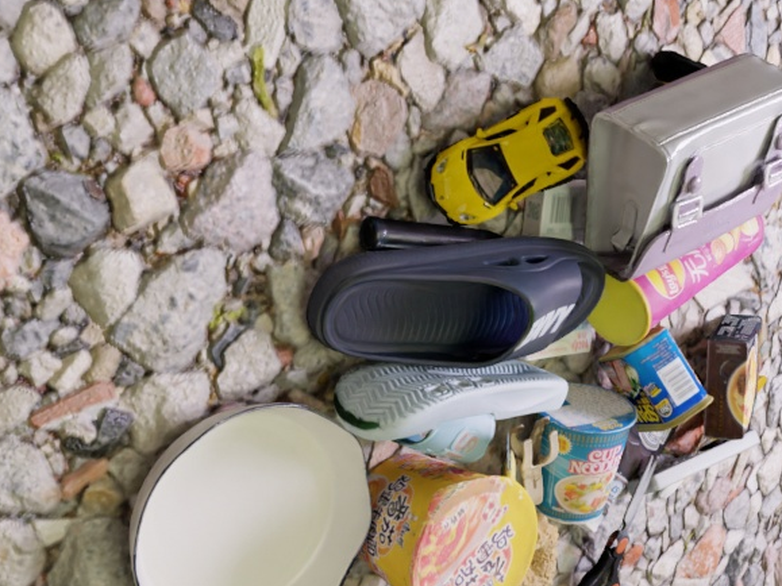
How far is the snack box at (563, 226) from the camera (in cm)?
110.6
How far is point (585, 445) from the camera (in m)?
1.112
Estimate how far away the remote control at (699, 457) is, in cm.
130.5
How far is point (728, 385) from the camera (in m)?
1.260
